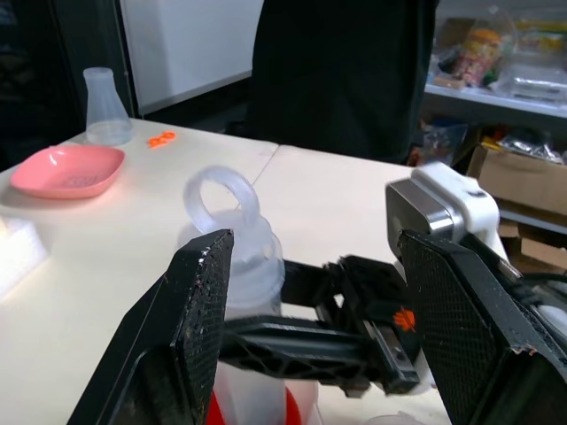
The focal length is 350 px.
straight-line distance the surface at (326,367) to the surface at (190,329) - 8.9 cm.
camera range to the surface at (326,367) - 13.8 cm.
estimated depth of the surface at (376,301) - 14.8 cm.
